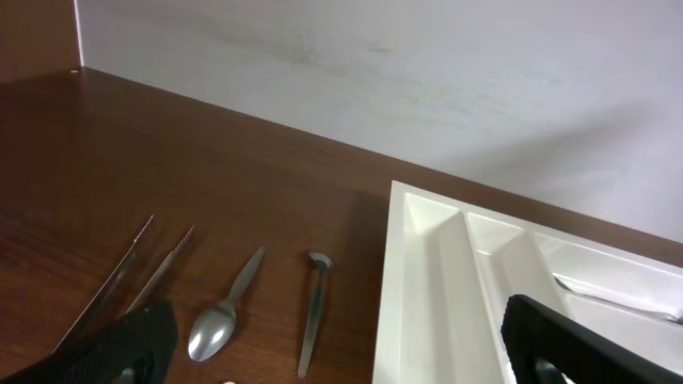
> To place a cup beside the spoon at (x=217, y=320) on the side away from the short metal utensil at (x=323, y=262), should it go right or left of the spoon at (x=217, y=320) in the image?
Left.
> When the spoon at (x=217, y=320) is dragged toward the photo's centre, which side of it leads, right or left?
Right.
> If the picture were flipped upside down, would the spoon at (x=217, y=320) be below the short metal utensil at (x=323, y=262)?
No.
